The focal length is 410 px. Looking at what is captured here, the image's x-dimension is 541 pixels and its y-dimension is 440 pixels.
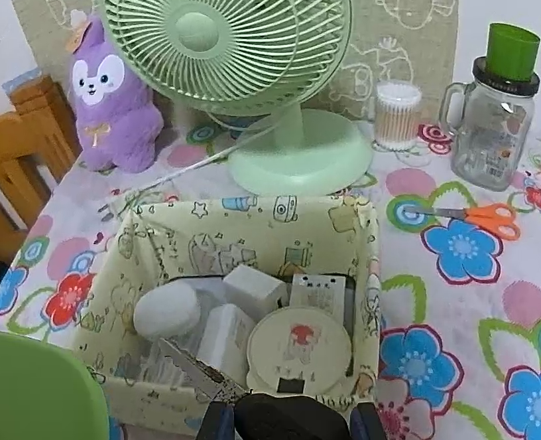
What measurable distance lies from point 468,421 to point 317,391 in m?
0.12

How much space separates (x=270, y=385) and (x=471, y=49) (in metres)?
0.46

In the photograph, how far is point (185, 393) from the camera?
0.20m

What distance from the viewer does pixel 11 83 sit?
1.837 feet

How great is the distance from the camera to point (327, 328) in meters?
0.28

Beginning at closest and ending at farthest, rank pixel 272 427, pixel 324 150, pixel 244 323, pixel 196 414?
1. pixel 272 427
2. pixel 196 414
3. pixel 244 323
4. pixel 324 150

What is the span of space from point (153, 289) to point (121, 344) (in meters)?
0.07

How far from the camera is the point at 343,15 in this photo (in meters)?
0.27

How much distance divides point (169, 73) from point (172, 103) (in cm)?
26.5

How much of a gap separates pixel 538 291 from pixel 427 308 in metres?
0.12

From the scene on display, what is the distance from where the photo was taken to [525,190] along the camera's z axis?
1.362 feet

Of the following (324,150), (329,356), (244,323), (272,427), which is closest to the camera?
(272,427)

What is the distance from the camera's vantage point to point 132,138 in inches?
19.77

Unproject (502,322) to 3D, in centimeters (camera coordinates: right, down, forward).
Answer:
(19.9, 7.9, 30.1)

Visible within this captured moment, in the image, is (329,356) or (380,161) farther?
(380,161)

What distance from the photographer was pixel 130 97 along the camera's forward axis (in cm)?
48.0

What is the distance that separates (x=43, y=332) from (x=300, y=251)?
10.87 inches

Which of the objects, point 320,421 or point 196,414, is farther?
point 196,414

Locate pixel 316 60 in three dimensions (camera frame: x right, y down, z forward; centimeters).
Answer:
(3.4, -12.8, 30.6)

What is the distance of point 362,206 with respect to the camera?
0.28 meters

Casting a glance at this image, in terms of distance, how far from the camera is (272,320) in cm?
28.9

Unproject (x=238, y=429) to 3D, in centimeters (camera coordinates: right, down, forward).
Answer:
(-1.0, 6.1, 10.9)

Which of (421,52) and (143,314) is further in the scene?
(421,52)
